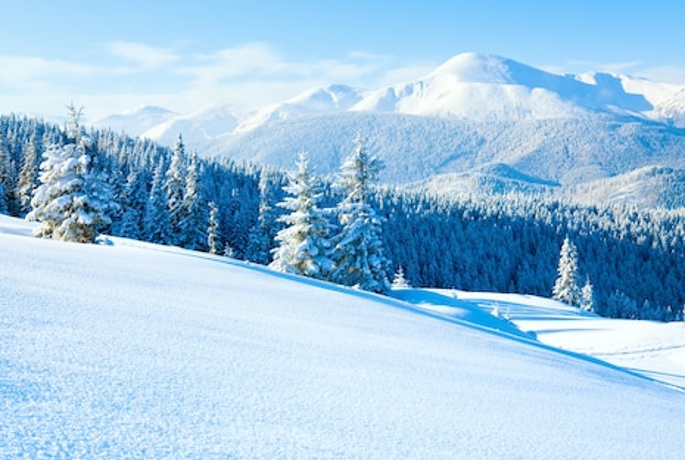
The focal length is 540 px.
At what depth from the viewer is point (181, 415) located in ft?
11.1

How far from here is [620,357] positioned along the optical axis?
2052 cm

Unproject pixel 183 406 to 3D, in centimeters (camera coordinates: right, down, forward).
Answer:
(-102, 113, 353)

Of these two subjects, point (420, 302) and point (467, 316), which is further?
point (420, 302)

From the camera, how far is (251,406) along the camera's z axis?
3.76 metres

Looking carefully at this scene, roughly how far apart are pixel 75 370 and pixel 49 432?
38.9 inches

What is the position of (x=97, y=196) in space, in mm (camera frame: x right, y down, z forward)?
(-11169, -1520, 25406)

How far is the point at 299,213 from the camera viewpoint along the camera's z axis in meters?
28.6

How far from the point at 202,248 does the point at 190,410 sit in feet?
166

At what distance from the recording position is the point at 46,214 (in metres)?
24.5

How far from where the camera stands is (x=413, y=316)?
10509mm

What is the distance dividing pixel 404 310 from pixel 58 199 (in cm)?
1912

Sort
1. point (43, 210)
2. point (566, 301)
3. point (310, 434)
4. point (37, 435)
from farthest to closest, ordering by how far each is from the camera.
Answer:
point (566, 301)
point (43, 210)
point (310, 434)
point (37, 435)

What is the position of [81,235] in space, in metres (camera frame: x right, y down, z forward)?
(-11.63, 0.23, 24.86)

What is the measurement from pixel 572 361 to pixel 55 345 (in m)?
8.10

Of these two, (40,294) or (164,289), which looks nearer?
(40,294)

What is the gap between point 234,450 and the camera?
3.05 metres

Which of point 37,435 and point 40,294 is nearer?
point 37,435

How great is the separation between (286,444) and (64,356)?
6.10 feet

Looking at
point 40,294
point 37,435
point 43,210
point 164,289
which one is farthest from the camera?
point 43,210

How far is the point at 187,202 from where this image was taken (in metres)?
51.2

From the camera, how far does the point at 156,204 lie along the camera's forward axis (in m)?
54.3

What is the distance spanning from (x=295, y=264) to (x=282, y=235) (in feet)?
5.56
